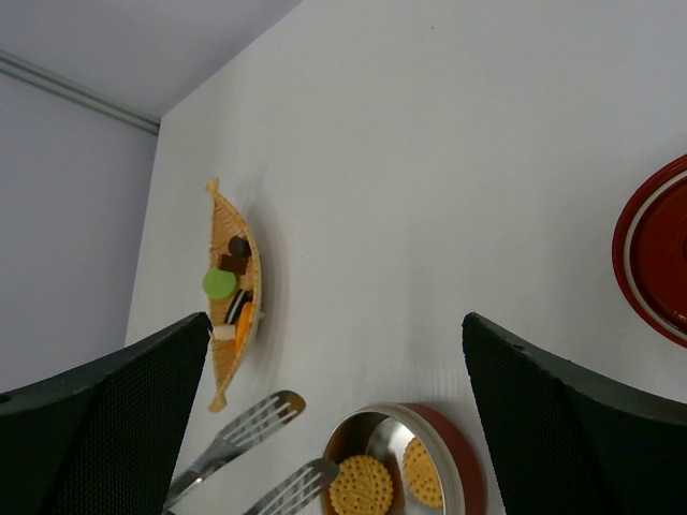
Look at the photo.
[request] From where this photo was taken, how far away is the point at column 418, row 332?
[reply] 13.7 inches
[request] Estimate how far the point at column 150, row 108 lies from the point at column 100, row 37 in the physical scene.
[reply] 8.1 inches
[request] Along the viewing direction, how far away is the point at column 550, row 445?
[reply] 3.5 inches
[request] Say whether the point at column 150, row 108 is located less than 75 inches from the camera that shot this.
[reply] yes
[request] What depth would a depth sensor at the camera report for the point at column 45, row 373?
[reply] 29.5 inches
